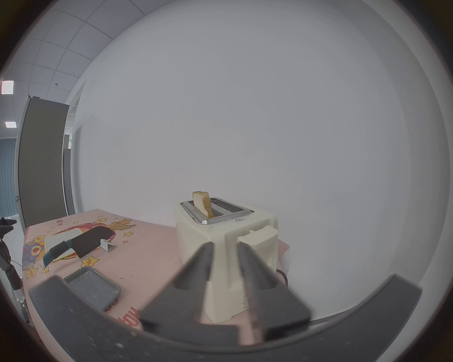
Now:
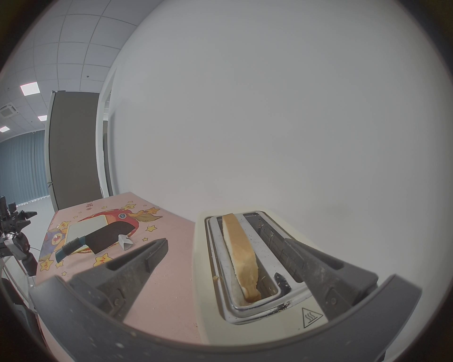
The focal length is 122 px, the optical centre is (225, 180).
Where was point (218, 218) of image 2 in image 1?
[189, 202]
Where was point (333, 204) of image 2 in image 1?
[267, 192]
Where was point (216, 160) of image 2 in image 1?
[182, 171]
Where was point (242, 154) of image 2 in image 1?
[201, 165]
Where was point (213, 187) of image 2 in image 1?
[181, 192]
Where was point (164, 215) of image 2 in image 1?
[137, 224]
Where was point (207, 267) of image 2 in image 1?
[188, 216]
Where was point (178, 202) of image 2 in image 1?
[150, 209]
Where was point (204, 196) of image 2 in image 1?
[174, 200]
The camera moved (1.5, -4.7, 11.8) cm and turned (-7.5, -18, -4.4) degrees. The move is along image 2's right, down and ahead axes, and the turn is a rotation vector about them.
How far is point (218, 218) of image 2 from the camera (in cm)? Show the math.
In image 1: (189, 202)
Lens distortion: small
Corrected for the turn = (189, 202) rotated by (7.5, 18, 4.4) degrees = (228, 184)
Disparity in y = 184 - 218 = -34 px
Pixels from centre = 184 - 180 = 4 px
Depth = (focal length · move down - pixels from centre · move ahead) / disparity = (122 · (-4.7) - 4 · 11.8) / (-34) = (-573.4 - 47.2) / (-34) = -620.6 / (-34) = 18.3 cm
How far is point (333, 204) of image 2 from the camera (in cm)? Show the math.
In image 1: (267, 192)
Lens distortion: too large to triangulate
Estimated depth ≈ 21.5 cm
